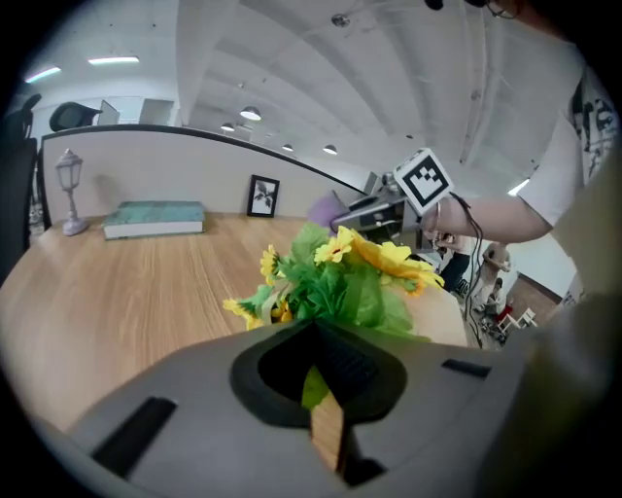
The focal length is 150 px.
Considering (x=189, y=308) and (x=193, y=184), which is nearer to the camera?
(x=189, y=308)

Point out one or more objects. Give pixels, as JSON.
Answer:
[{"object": "leaf", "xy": [314, 386]}]

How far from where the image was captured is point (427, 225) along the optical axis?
0.180 metres

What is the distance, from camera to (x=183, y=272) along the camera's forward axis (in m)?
0.197

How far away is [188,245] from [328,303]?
0.318m

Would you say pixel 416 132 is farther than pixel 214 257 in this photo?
Yes

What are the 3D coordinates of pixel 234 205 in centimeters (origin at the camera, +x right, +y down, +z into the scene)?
(-28.1, -15.1, 49.7)

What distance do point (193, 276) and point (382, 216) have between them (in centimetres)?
31.3

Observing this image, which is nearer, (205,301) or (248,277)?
(205,301)

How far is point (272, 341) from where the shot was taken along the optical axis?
0.228 ft

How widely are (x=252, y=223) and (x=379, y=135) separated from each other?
5.786m

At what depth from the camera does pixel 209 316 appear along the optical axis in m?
0.156

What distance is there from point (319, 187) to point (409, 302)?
2.127 ft

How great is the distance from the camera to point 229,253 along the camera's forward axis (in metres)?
0.290

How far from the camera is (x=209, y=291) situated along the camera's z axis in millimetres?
190

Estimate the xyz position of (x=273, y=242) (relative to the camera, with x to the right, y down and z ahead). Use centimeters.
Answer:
(-10.5, -1.1, 40.4)

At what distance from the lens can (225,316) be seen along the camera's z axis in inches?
6.57

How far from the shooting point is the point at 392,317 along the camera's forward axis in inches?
3.74
